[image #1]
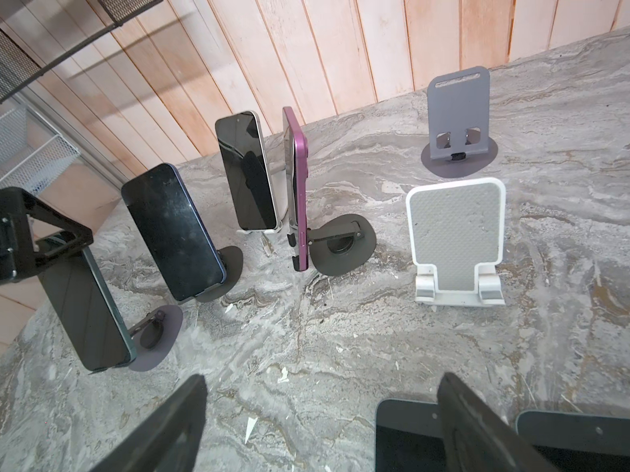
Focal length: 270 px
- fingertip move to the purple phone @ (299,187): 0.016m left; 0.021m up; 0.154m forward
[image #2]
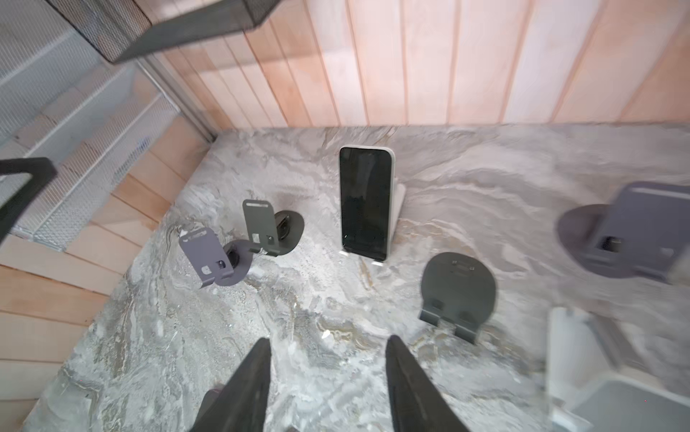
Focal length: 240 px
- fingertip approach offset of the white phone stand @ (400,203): 0.279m
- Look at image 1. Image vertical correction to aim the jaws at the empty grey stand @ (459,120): Up
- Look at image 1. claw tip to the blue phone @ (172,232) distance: 0.287m
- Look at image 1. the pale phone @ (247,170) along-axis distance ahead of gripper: 0.299m
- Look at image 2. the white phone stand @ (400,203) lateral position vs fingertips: 0.117m right
